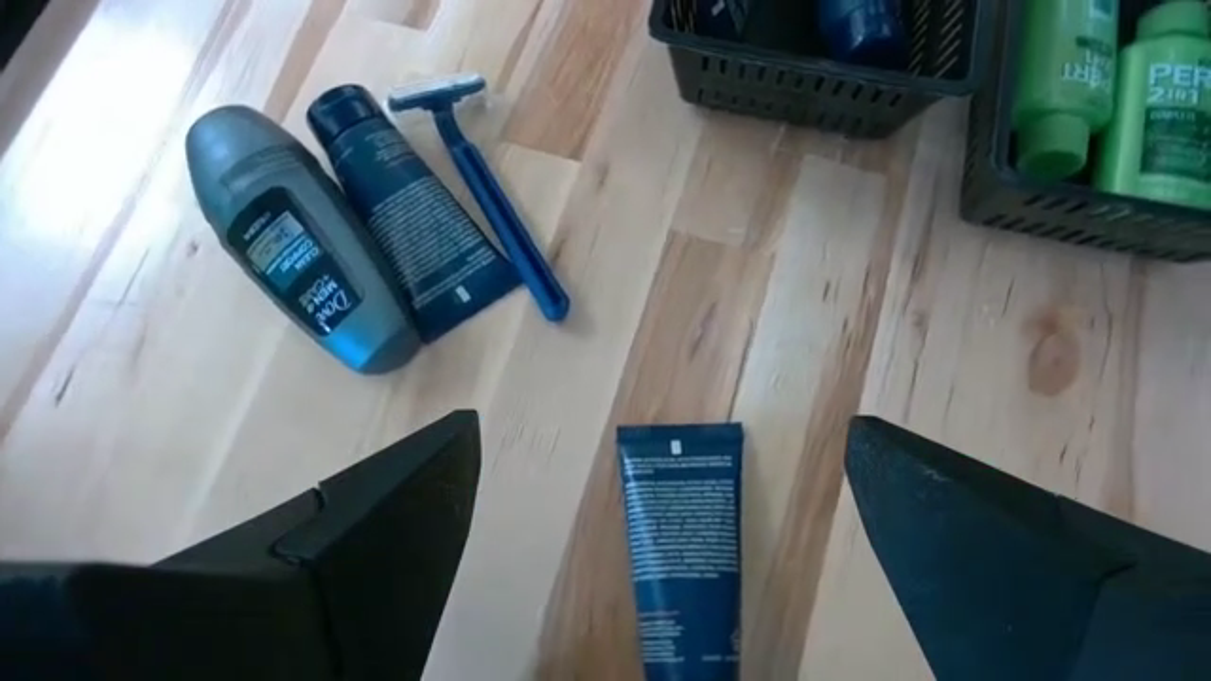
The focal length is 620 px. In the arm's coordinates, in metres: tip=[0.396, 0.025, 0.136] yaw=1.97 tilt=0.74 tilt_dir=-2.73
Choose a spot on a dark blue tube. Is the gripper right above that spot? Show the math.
Dark blue tube: pixel (678, 460)
Spot straight below the gripper: (642, 520)
Gap right in the picture ~ 0.013 m
Gap up in the picture ~ 0.021 m
Picture right, in the arm's axes = (cos(yaw), sin(yaw)) = (cos(1.97), sin(1.97)) = (-0.389, 0.921)
Picture up, in the arm's axes = (-sin(yaw), cos(yaw)) = (-0.921, -0.389)
Move = gap right * picture right + gap up * picture up = 0.013 * (-0.389, 0.921) + 0.021 * (-0.921, -0.389) = (-0.024, 0.004) m
Target = tip + move = (0.396, 0.025) + (-0.024, 0.004) = (0.372, 0.029) m
Length of the move = sqrt((-0.024)**2 + 0.004**2) = 0.024 m
Lined up (within 0.02 m)? 0.024 >= 0.02, so no
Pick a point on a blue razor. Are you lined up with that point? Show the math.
Blue razor: pixel (430, 95)
Spot straight below the gripper: (642, 520)
Gap right in the picture ~ -0.085 m
Gap up in the picture ~ 0.165 m
Picture right, in the arm's axes = (cos(yaw), sin(yaw)) = (cos(1.97), sin(1.97)) = (-0.389, 0.921)
Picture up, in the arm's axes = (-sin(yaw), cos(yaw)) = (-0.921, -0.389)
Move = gap right * picture right + gap up * picture up = -0.085 * (-0.389, 0.921) + 0.165 * (-0.921, -0.389) = (-0.119, -0.142) m
Target = tip + move = (0.396, 0.025) + (-0.119, -0.142) = (0.277, -0.117) m
Length of the move = sqrt((-0.119)**2 + (-0.142)**2) = 0.185 m
Lined up (within 0.02 m)? 0.185 >= 0.02, so no
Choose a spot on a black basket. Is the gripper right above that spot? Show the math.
Black basket: pixel (767, 76)
Spot straight below the gripper: (642, 520)
Gap right in the picture ~ 0.046 m
Gap up in the picture ~ 0.150 m
Picture right, in the arm's axes = (cos(yaw), sin(yaw)) = (cos(1.97), sin(1.97)) = (-0.389, 0.921)
Picture up, in the arm's axes = (-sin(yaw), cos(yaw)) = (-0.921, -0.389)
Move = gap right * picture right + gap up * picture up = 0.046 * (-0.389, 0.921) + 0.150 * (-0.921, -0.389) = (-0.156, -0.016) m
Target = tip + move = (0.396, 0.025) + (-0.156, -0.016) = (0.240, 0.009) m
Length of the move = sqrt((-0.156)**2 + (-0.016)**2) = 0.157 m
Lined up (within 0.02 m)? 0.157 >= 0.02, so no
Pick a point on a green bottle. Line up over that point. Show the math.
Green bottle: pixel (1155, 167)
Spot straight below the gripper: (642, 520)
Gap right in the picture ~ 0.186 m
Gap up in the picture ~ 0.118 m
Picture right, in the arm's axes = (cos(yaw), sin(yaw)) = (cos(1.97), sin(1.97)) = (-0.389, 0.921)
Picture up, in the arm's axes = (-sin(yaw), cos(yaw)) = (-0.921, -0.389)
Move = gap right * picture right + gap up * picture up = 0.186 * (-0.389, 0.921) + 0.118 * (-0.921, -0.389) = (-0.181, 0.125) m
Target = tip + move = (0.396, 0.025) + (-0.181, 0.125) = (0.215, 0.150) m
Length of the move = sqrt((-0.181)**2 + 0.125**2) = 0.220 m
Lined up already (within 0.02 m)? 0.220 >= 0.02, so no
